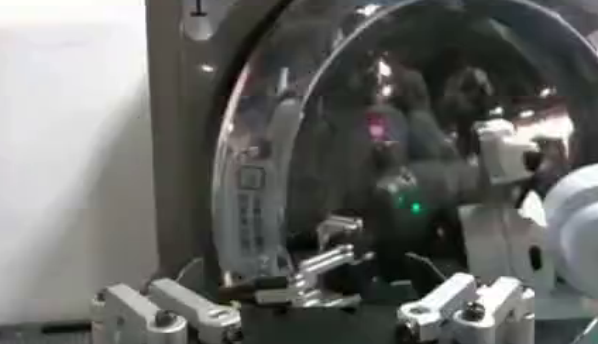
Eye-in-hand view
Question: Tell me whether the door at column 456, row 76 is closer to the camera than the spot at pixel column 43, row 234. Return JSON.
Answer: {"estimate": true}

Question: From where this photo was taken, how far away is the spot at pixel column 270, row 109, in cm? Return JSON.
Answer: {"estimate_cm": 50.5}

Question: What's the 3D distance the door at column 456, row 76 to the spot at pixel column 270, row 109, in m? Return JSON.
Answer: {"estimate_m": 0.230}

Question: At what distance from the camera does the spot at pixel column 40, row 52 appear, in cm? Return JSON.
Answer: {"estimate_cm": 133.4}

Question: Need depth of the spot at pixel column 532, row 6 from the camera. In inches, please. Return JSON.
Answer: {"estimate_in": 21.2}

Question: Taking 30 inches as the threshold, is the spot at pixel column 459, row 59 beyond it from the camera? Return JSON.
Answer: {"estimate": false}

